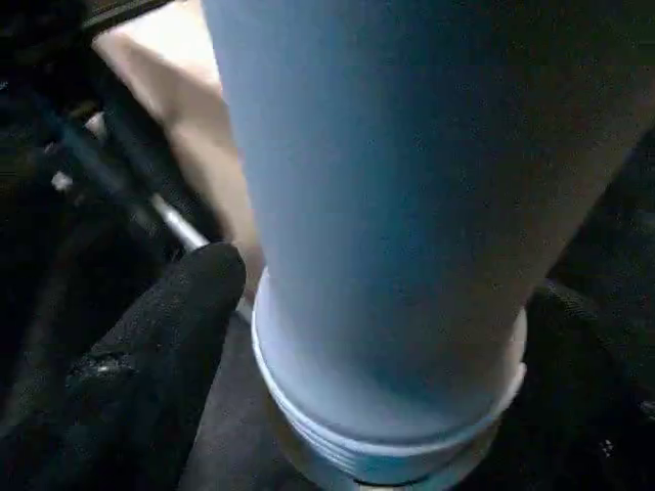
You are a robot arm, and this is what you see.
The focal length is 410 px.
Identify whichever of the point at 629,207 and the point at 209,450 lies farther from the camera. The point at 629,207 lies farther out.
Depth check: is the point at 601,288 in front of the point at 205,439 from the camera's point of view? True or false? false
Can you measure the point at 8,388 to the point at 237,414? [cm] Just about 7 centimetres.
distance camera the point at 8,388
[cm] Somewhere near 12 centimetres.
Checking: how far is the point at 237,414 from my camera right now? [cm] The camera is 12 centimetres from the point at 237,414.
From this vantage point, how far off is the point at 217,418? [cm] The point at 217,418 sits about 12 centimetres away.
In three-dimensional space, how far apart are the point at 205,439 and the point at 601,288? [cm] Roughly 14 centimetres in a straight line.
